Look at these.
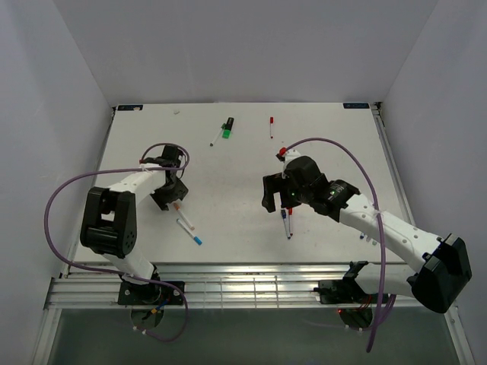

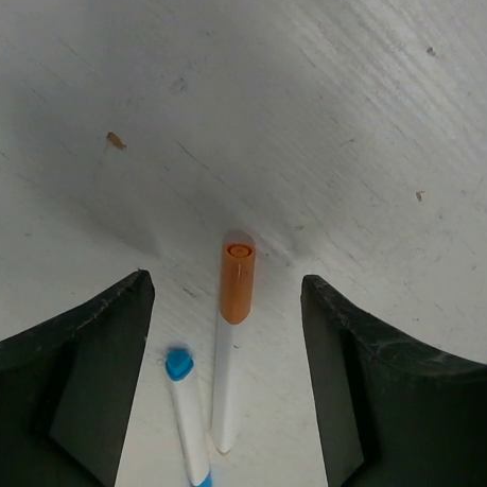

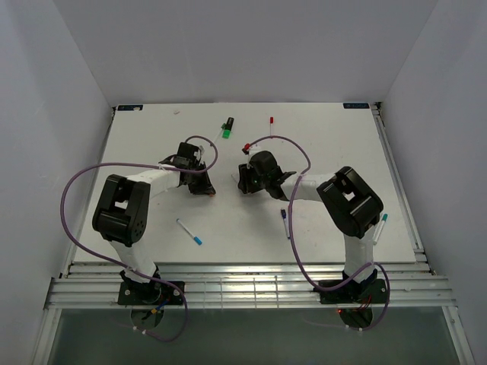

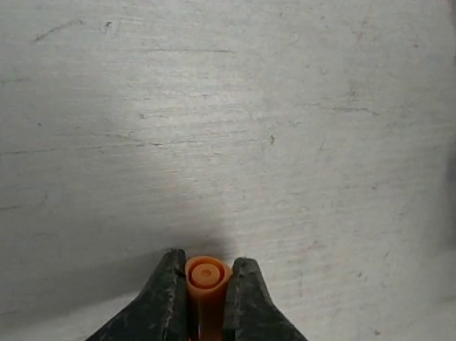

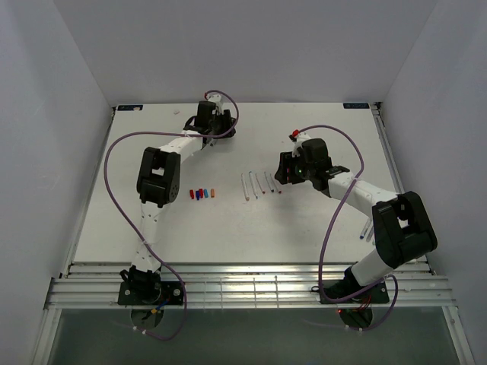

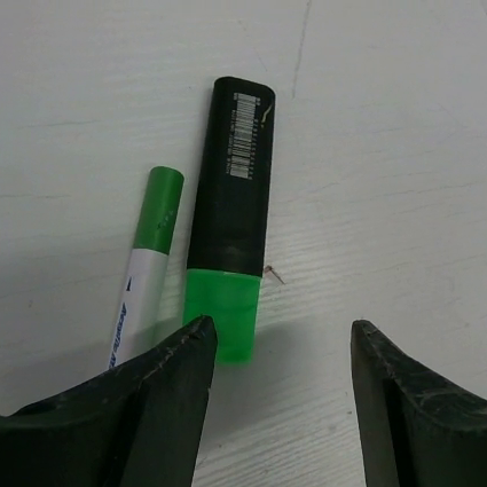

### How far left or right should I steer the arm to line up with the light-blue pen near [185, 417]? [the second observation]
0.021 m left, more or less.

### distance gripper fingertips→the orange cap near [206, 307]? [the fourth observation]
0.021 m, roughly.

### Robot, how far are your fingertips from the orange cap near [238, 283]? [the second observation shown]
That's about 0.010 m.

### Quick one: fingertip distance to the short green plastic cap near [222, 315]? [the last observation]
0.022 m.

